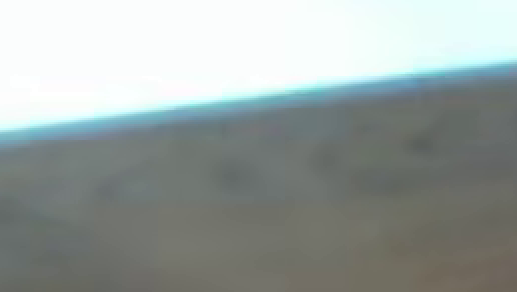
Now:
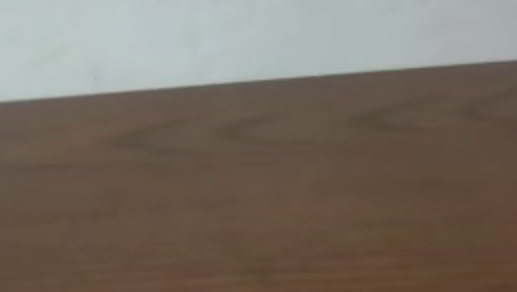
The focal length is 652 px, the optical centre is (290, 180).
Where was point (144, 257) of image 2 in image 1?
out of view
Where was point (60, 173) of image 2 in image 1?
out of view
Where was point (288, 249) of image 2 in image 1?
out of view
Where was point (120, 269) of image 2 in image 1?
out of view
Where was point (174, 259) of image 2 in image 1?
out of view
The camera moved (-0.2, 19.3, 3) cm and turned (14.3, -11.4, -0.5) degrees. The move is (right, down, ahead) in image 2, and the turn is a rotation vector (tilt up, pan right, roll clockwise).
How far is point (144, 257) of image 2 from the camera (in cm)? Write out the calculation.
In image 1: out of view, so can't triangulate
Depth ≈ 39.4 cm
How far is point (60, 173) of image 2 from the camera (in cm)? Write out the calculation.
In image 1: out of view, so can't triangulate
Depth ≈ 48.0 cm
